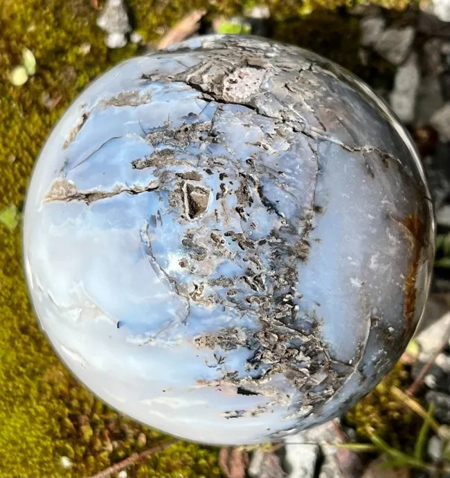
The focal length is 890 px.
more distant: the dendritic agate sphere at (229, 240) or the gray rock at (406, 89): the gray rock
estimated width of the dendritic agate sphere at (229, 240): 0.057 metres
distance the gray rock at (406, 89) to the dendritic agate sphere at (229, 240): 0.090 metres
